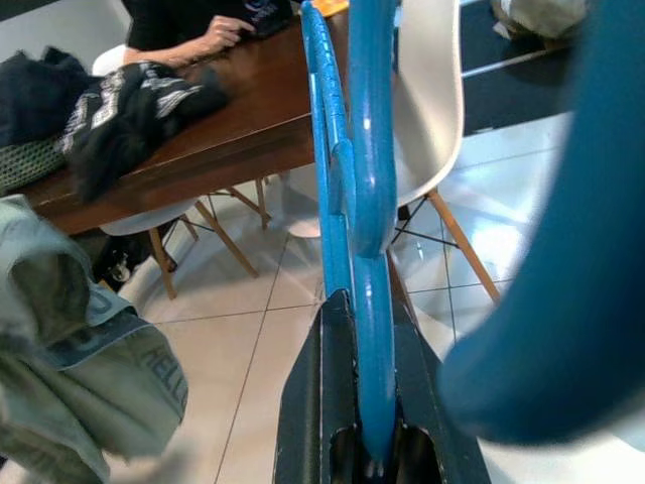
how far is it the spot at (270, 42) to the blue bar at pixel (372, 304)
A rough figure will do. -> Roughly 89 centimeters in a straight line.
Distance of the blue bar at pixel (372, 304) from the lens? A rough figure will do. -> Its depth is about 7 centimeters.
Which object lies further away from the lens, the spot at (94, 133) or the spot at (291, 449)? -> The more distant is the spot at (94, 133).
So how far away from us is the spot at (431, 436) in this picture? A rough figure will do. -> I'd say 6 centimeters.
